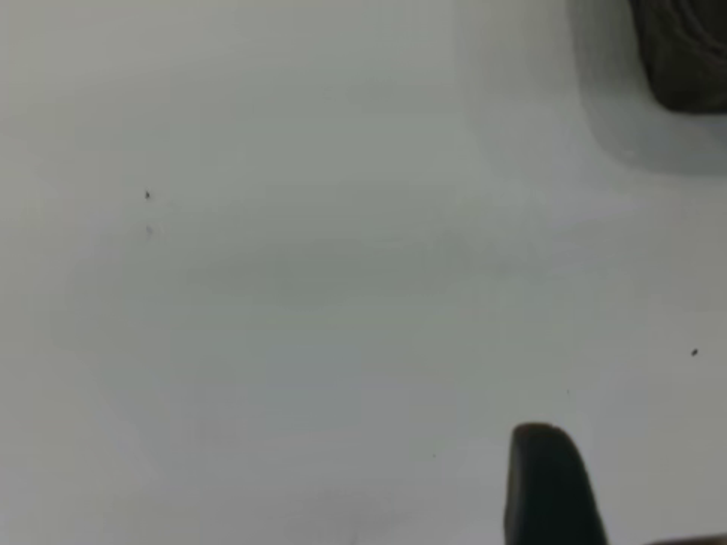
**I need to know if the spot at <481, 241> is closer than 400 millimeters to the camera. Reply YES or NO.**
NO

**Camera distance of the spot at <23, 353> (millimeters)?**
around 463 millimeters

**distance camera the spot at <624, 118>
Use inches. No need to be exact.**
around 21 inches

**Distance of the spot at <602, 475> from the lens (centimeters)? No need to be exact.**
around 44 centimeters

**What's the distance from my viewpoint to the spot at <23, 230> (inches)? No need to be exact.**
around 19 inches

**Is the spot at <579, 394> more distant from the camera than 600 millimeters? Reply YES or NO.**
NO

